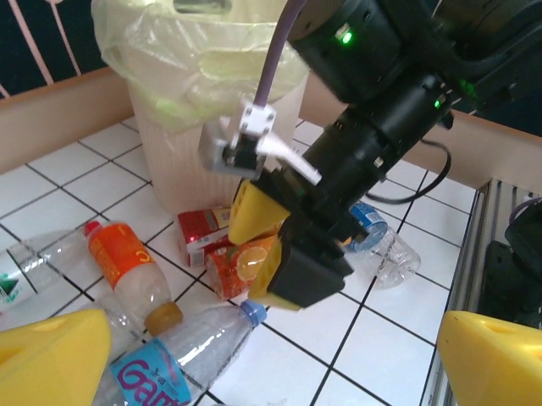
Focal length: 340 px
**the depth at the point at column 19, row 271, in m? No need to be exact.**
It's 0.37 m away.

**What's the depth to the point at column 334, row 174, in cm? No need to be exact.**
24 cm.

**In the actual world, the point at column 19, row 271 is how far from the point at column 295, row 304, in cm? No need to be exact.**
32 cm

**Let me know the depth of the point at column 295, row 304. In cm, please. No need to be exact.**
That's 24 cm.

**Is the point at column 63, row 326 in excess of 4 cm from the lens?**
Yes.

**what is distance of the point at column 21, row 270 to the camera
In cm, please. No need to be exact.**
37 cm from the camera.

